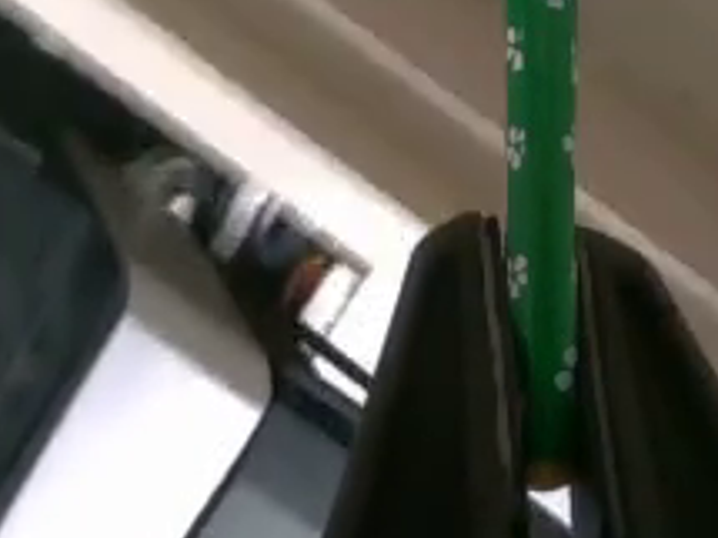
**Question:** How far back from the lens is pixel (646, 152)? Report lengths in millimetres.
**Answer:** About 371 mm.

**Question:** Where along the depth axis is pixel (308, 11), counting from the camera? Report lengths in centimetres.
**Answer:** I'd estimate 29.0 cm.

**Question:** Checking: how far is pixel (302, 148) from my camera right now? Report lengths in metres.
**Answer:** The camera is 0.252 m from pixel (302, 148).

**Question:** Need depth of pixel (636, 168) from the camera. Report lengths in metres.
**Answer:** That's 0.346 m.

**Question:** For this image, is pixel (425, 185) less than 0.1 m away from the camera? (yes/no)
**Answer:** no

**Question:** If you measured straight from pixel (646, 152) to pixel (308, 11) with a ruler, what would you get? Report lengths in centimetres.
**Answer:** Roughly 14.1 cm.

